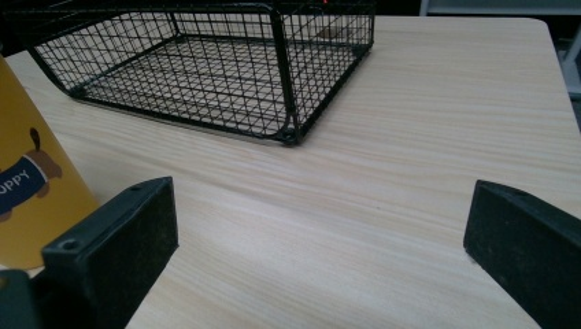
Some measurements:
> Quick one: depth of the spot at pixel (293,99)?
0.207 m
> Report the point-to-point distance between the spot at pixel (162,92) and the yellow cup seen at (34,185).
0.208 m
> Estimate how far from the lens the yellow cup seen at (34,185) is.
0.158 m
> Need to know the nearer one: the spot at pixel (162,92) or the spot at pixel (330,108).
the spot at pixel (330,108)
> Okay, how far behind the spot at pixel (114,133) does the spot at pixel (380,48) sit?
0.077 m
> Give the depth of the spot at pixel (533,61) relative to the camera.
0.304 m
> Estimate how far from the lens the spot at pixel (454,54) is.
0.334 m
